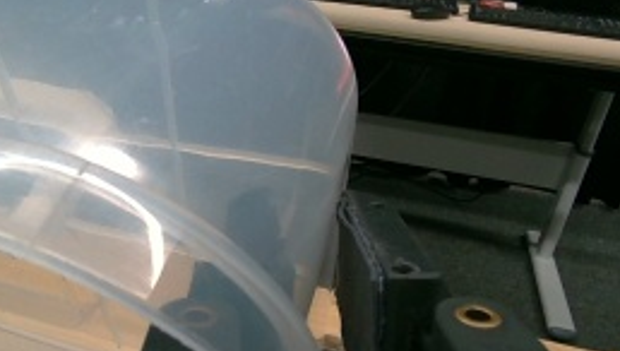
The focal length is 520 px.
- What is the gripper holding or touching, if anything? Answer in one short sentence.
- The gripper seems to be gripping the wall of a clear container.
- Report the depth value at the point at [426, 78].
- about 180 centimetres
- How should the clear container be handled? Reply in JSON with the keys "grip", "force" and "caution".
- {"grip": "pinch the wall near the rim", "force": "gentle but firm", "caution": "the thin wall may flex or slip if squeezed unevenly"}
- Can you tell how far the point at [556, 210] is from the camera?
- about 163 centimetres
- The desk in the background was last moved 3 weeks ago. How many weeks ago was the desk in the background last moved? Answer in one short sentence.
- The desk was last moved 3 weeks ago.
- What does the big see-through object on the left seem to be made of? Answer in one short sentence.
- It seems to be made of clear plastic.
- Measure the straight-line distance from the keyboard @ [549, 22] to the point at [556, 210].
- about 61 centimetres
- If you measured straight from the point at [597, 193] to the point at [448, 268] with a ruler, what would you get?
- about 80 centimetres
